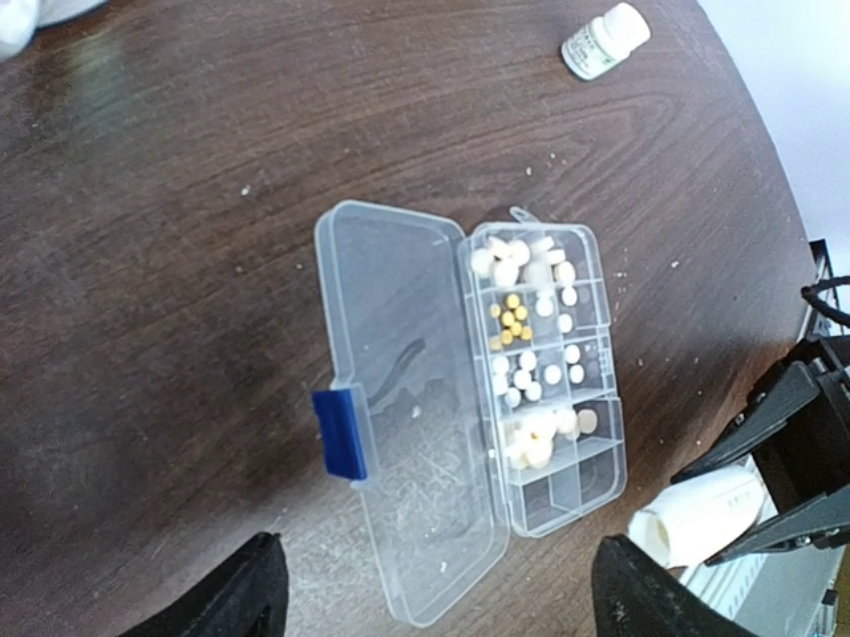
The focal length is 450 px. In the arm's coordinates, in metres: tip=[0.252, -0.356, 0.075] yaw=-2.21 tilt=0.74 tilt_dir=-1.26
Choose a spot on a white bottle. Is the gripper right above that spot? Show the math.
White bottle: pixel (606, 40)
Spot straight below the gripper: (355, 503)
Offset right in the picture ≈ 0.117 m
Offset up in the picture ≈ 0.230 m
Picture right, in the arm's axes = (cos(yaw), sin(yaw)) = (cos(-2.21), sin(-2.21)) = (-0.597, -0.803)
Picture up, in the arm's axes = (-sin(yaw), cos(yaw)) = (0.803, -0.597)
Move = offset right × picture right + offset up × picture up = 0.117 × (-0.597, -0.803) + 0.230 × (0.803, -0.597) = (0.115, -0.231) m
Goal = tip + move = (0.252, -0.356) + (0.115, -0.231) = (0.367, -0.587) m
Distance to move = √(0.115² + (-0.231)²) = 0.258 m
Lined up (within 0.02 m)? 0.258 ≥ 0.02, so no
